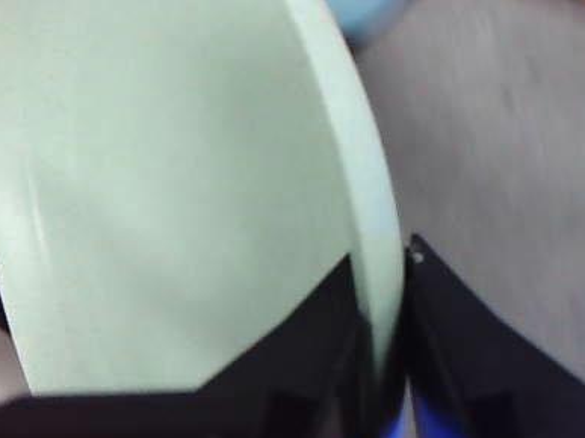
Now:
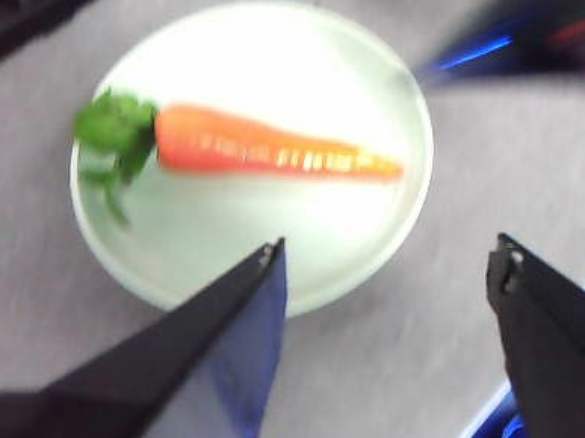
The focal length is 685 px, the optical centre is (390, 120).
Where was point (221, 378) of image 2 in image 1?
on the gripper
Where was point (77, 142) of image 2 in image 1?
hidden
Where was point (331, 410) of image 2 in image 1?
out of view
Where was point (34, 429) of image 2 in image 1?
on the gripper
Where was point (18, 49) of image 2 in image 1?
hidden
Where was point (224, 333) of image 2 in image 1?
on the gripper
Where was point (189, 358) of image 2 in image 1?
on the gripper
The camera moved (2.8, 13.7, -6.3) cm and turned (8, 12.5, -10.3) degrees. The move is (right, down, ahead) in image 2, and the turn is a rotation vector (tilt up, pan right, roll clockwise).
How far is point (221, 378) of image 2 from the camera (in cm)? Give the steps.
Match in image 1: it moves with the camera, so can't triangulate
Depth by eye ~ 9.4 cm
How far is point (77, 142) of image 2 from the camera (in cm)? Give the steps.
Match in image 1: hidden, so can't triangulate
Depth by eye ~ 37.8 cm
